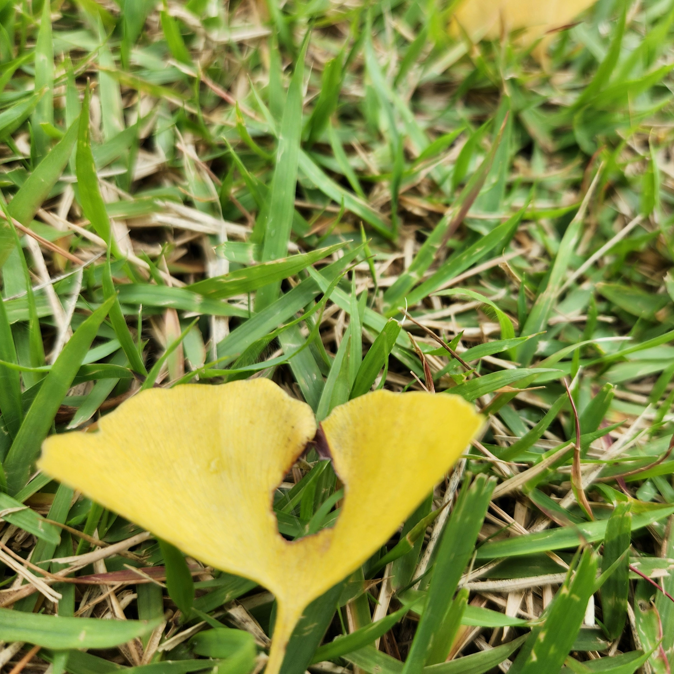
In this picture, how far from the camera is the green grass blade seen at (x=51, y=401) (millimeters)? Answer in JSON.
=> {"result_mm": 112}
